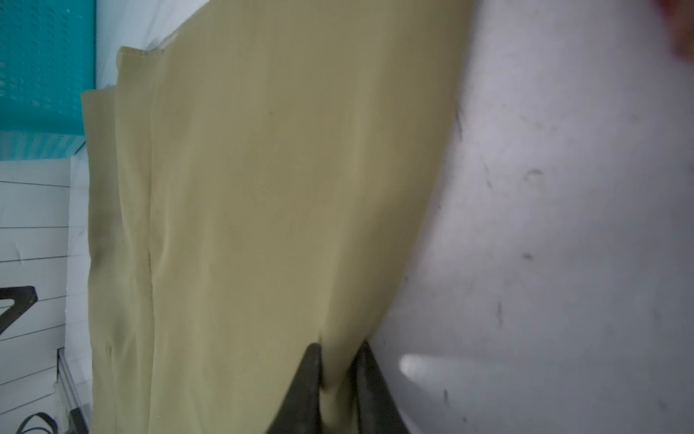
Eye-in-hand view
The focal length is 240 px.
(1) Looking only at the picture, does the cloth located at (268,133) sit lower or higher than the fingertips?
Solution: Higher
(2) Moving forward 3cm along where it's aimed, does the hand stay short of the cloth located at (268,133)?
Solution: Yes
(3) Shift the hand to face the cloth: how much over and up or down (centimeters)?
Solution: left 3.4, up 7.0
